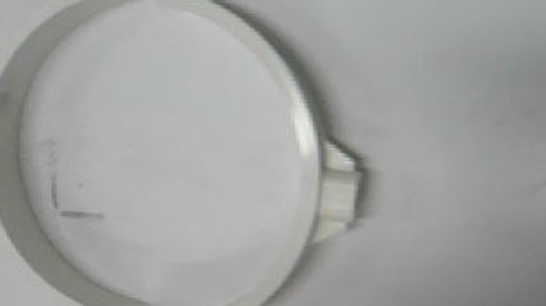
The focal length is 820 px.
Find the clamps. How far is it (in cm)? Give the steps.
Location: (148, 158)
Endpoints: (43, 21), (274, 297)
Size in pixels = √((274 − 43)² + (297 − 21)²) = 360 px
True size ≈ 12.0 cm
Depth = focal length × true size ÷ size in pixels = 820 × 12.0 ÷ 360 = 27.3 cm
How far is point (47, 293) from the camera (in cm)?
28.5
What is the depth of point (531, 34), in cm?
26.3
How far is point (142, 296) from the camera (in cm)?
29.8
